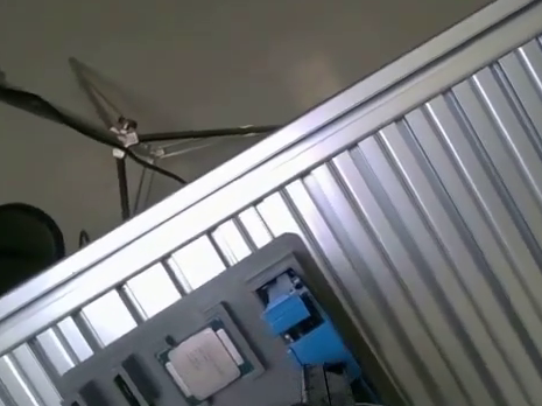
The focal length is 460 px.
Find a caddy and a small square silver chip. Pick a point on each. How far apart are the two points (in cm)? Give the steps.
Caddy: pixel (298, 320), depth: about 17.5 cm
Small square silver chip: pixel (206, 362), depth: about 32.1 cm
Difference in the image plane: about 8.3 cm
Depth difference = 32.1 - 17.5 = 14.6 cm
Straight-line distance = sqrt(difference in the image plane^2 + depth difference^2) = sqrt(8.3^2 + 14.6^2) = 16.8 cm
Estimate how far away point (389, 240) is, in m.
0.340
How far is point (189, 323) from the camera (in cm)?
33.2
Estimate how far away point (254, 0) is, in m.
1.140
